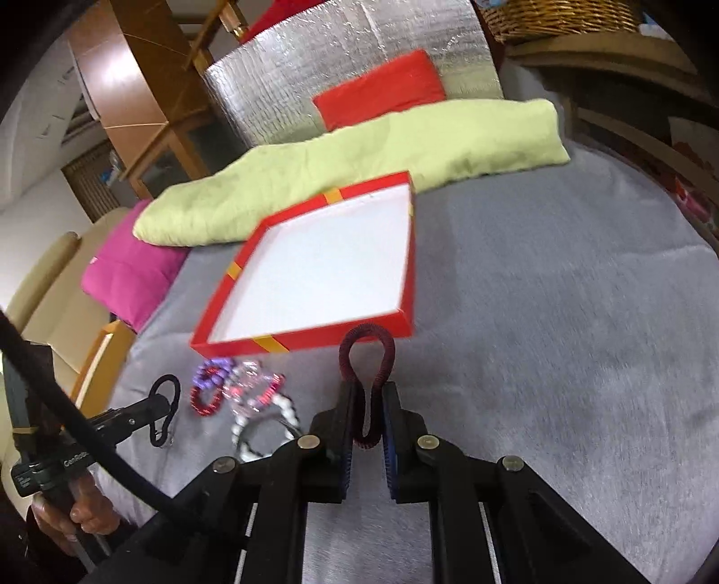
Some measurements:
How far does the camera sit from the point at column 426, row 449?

7.4 centimeters

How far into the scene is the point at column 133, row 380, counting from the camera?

35.8 centimeters

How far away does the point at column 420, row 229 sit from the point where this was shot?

29.8 centimeters

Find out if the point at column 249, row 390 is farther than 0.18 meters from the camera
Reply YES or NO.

YES

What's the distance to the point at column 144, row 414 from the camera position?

15.6 centimeters

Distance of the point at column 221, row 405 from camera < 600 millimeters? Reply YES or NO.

YES

